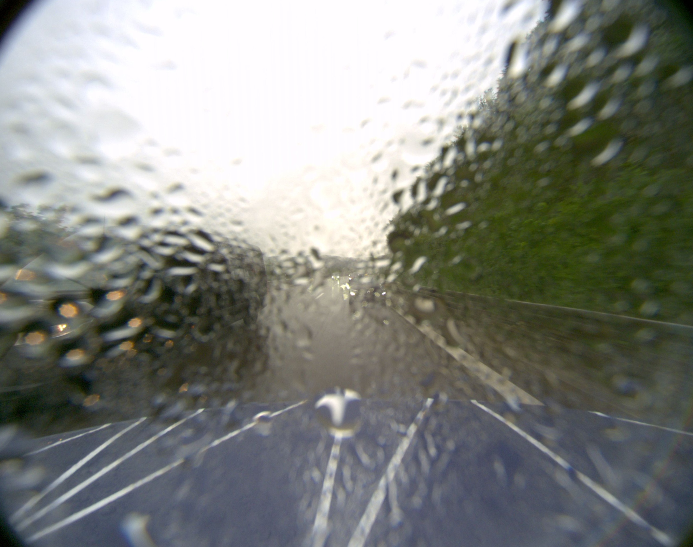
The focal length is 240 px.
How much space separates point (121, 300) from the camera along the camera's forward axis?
3.38m

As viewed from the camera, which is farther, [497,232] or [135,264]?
[497,232]

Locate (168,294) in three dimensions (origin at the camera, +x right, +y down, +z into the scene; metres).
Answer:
(-2.95, 0.35, 4.07)

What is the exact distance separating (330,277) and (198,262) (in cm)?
6177

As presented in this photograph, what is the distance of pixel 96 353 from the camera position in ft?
9.54

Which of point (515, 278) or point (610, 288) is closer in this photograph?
point (610, 288)

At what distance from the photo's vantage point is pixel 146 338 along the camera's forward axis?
3.60 m

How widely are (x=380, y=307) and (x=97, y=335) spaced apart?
31.4 feet

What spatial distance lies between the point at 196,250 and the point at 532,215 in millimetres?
12009

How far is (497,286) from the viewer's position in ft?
28.7

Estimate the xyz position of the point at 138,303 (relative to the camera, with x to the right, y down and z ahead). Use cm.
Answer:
(-296, 43, 351)

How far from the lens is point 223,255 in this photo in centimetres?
628

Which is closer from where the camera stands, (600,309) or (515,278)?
(600,309)

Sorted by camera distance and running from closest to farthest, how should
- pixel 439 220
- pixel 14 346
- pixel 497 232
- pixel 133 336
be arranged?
pixel 14 346 → pixel 133 336 → pixel 497 232 → pixel 439 220

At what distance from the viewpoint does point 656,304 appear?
13.5 ft

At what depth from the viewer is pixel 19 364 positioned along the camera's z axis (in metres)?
2.54

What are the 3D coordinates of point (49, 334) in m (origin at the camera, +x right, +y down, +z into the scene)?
(-3.22, 0.66, 2.68)

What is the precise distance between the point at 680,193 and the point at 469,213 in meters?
12.1

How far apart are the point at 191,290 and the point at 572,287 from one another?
8312mm

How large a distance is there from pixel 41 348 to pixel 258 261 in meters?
5.94

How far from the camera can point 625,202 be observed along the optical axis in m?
5.93

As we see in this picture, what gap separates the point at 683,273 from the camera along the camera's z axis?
12.1 feet

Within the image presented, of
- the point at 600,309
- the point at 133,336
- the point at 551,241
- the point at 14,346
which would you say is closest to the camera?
the point at 14,346
